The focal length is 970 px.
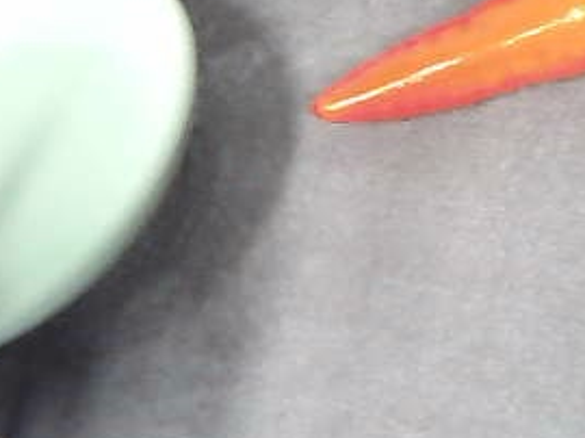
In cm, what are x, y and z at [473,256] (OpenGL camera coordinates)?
(6.5, -1.4, -34.9)

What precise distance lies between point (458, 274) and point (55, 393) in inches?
6.60

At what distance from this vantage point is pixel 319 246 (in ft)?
1.222

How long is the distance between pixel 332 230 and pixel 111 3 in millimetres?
134

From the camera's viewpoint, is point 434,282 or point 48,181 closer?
point 434,282

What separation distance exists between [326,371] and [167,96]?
0.116 meters

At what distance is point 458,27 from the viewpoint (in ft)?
1.150

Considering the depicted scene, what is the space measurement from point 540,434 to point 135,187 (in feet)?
0.543

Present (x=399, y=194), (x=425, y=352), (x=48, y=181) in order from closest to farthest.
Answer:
(x=425, y=352) < (x=399, y=194) < (x=48, y=181)

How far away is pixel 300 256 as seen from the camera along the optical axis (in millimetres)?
374

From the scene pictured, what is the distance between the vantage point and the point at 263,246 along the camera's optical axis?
0.381m

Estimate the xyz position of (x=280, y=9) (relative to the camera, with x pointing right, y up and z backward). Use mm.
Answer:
(-5, 87, -416)

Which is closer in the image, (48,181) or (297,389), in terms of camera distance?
(297,389)

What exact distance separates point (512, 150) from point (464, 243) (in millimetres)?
39

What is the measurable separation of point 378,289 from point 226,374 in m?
0.066

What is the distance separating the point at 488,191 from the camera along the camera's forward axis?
0.355 m

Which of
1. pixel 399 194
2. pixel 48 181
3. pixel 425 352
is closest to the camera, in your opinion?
pixel 425 352

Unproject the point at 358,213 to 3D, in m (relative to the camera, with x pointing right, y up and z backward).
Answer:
(0.025, 0.002, -0.372)

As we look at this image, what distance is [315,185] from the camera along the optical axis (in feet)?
1.254

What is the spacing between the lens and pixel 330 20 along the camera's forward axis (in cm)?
40.6

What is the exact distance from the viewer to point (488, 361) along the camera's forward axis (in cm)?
33.4

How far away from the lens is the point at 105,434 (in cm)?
37.8

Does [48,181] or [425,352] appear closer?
[425,352]
